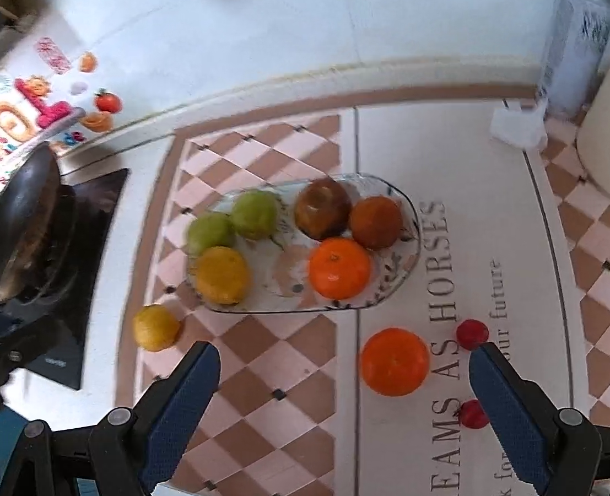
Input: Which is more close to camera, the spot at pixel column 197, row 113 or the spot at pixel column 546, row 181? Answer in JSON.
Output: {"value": "spot at pixel column 546, row 181"}
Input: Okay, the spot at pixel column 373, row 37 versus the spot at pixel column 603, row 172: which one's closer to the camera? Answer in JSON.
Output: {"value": "spot at pixel column 603, row 172"}
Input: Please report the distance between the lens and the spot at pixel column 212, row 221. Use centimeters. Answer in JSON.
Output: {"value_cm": 38.0}
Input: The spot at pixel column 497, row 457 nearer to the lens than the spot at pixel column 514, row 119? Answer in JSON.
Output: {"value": true}
